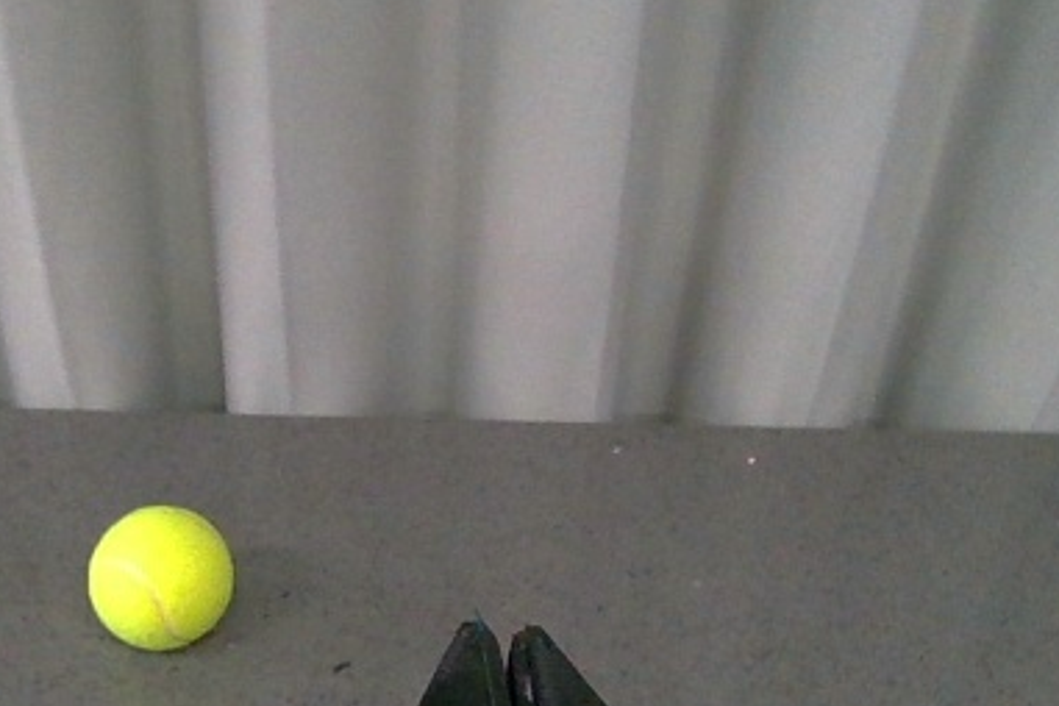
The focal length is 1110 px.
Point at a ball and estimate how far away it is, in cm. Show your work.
Position in the image: (159, 568)
Edges: (90, 578), (232, 578)
Span in the image = 232 − 90 = 142 px
Real span ≈ 6.4 cm
Depth = focal length × real span ÷ span in the image = 1110 × 6.4 ÷ 142 = 50.0 cm
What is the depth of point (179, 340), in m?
0.722
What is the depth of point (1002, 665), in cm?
53.1
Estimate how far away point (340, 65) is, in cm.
60.3
